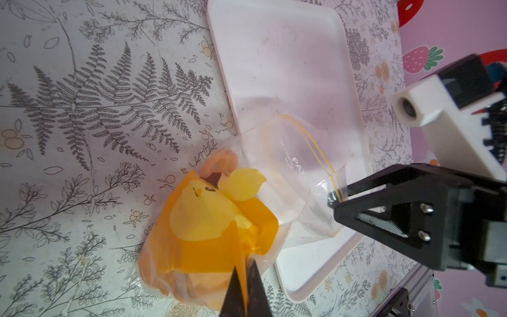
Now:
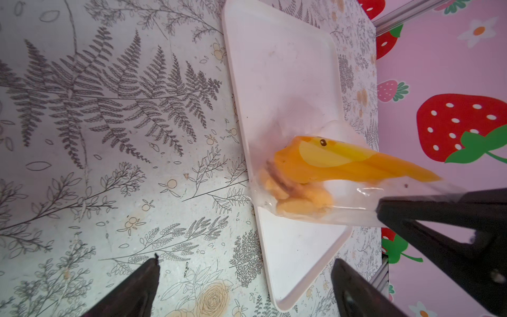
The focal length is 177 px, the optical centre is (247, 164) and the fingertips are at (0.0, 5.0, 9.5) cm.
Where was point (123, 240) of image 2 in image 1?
[129, 231]
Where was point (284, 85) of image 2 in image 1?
[282, 71]
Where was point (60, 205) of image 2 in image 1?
[73, 202]
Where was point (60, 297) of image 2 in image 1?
[80, 279]
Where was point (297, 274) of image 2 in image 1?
[312, 265]
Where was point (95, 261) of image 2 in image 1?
[106, 249]
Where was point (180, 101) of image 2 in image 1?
[172, 101]
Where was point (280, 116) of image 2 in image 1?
[280, 104]
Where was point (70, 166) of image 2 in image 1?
[79, 169]
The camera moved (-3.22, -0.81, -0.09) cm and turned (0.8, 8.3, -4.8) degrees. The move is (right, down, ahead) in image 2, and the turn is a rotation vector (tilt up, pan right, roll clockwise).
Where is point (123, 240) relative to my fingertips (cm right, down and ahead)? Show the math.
Match in image 1: (129, 231)
Lens distortion: small
Corrected for the turn = (129, 231) rotated by (-0.8, -8.3, 4.8) degrees = (81, 230)
Disparity in x = 81 − 123 = -42 px
Pixels from centre = 81 − 247 = -166 px
Depth = (focal length × move right − pixels from centre × move ahead) / disparity = (177 × (-3.22) − (-166) × (-0.09)) / (-42) = (-569.94 − 14.94) / (-42) = -584.88 / (-42) = 13.9 cm
Right of the camera ≈ -9.7 cm
Down from the camera ≈ 5.6 cm
Offset = (right, down, depth) − fingertips = (-9.7, 5.6, 13.9) − (0.0, 5.0, 9.5) = (-9.7, 0.6, 4.4) cm
Between the fingers? no
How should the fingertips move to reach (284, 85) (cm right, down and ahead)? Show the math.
Match in image 1: (282, 71)
Lens distortion: small
Corrected for the turn = (282, 71) rotated by (-0.8, -8.3, 4.8) degrees = (263, 78)
Disparity in x = 263 − 284 = -21 px
Pixels from centre = 263 − 247 = 16 px
Depth = (focal length × move right − pixels from centre × move ahead) / disparity = (177 × (-3.22) − 16 × (-0.09)) / (-21) = (-569.94 − (-1.44)) / (-21) = -568.5 / (-21) = 27.1 cm
Right of the camera ≈ 5.7 cm
Down from the camera ≈ -11.4 cm
Offset = (right, down, depth) − fingertips = (5.7, -11.4, 27.1) − (0.0, 5.0, 9.5) = (5.7, -16.4, 17.6) cm
Between the fingers? no
